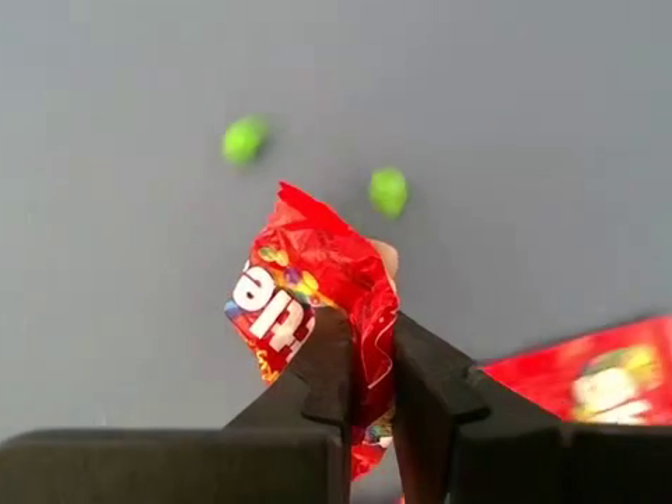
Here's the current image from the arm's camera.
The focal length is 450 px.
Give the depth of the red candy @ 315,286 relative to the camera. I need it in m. ~0.102 metres
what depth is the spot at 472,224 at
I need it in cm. ~14.1 centimetres
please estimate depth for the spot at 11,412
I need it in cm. ~16.0 centimetres
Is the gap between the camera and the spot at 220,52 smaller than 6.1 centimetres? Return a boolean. false
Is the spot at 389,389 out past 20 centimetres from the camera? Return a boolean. false
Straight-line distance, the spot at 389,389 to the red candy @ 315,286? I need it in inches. ~1.1 inches
